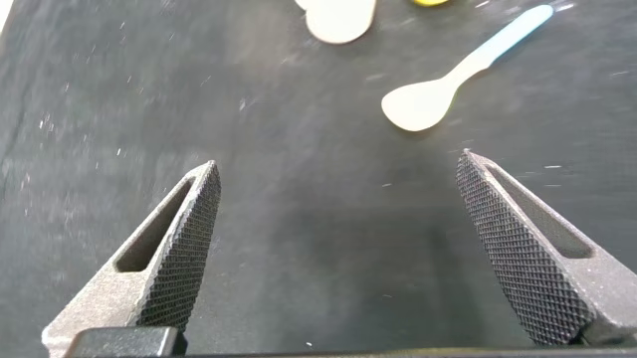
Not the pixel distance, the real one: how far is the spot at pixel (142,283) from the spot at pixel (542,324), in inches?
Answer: 3.9 in.
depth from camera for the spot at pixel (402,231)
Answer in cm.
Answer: 22.4 cm.
